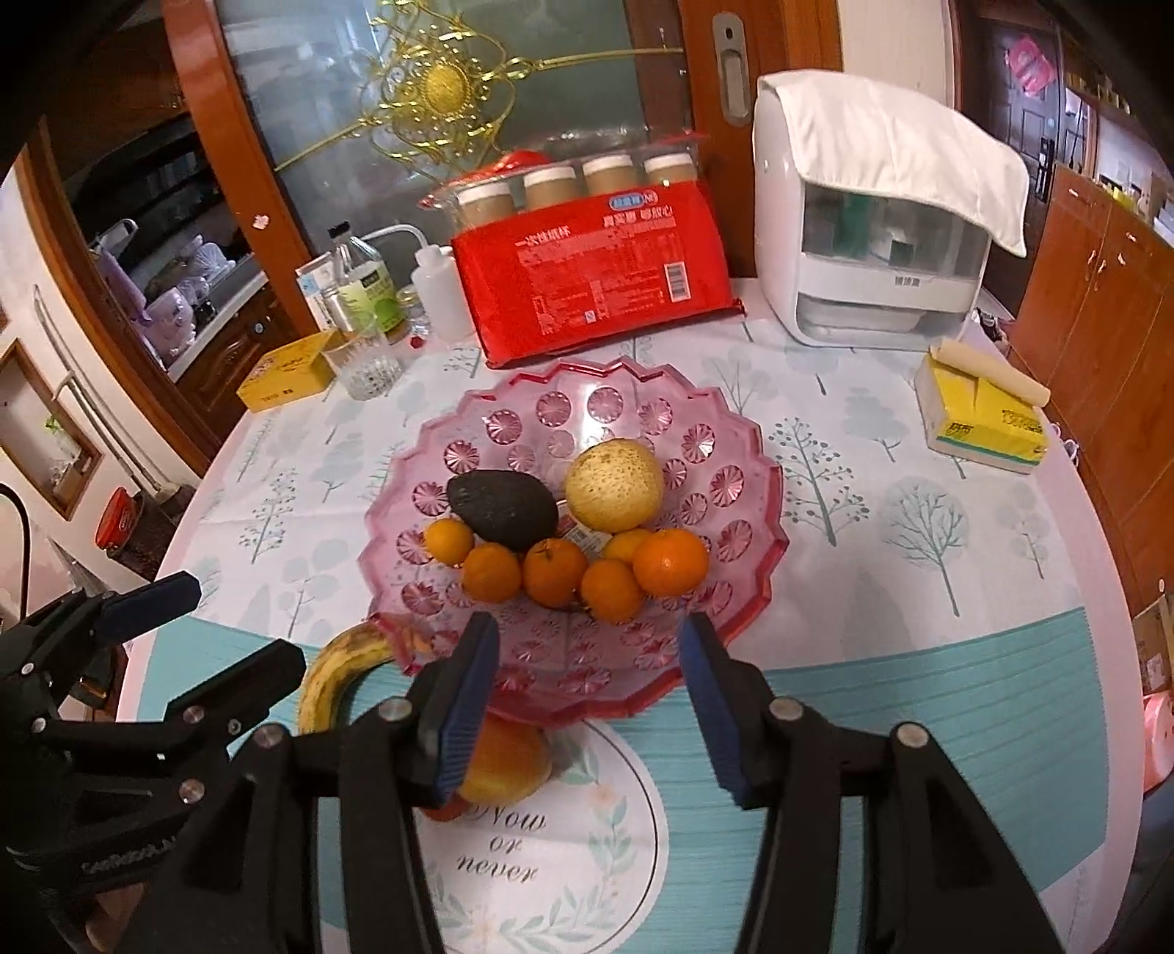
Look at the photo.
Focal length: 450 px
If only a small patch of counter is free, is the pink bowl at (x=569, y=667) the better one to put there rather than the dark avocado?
no
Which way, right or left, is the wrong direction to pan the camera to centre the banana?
right
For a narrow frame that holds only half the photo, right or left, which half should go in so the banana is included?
left
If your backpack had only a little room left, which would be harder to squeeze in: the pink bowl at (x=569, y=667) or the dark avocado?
the pink bowl
